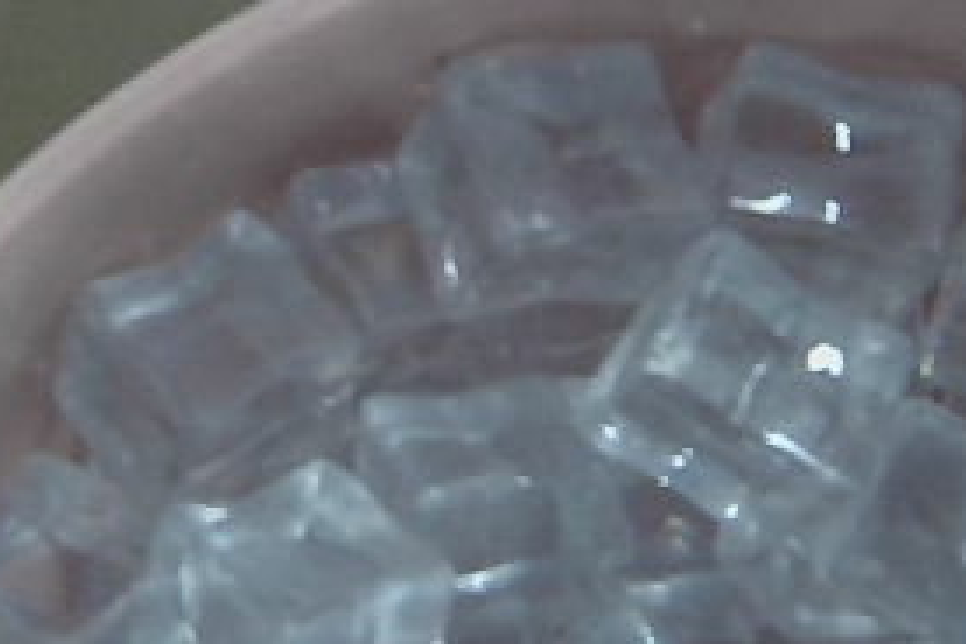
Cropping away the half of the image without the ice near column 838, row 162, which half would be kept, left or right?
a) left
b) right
b

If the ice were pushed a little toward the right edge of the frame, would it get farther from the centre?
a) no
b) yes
b

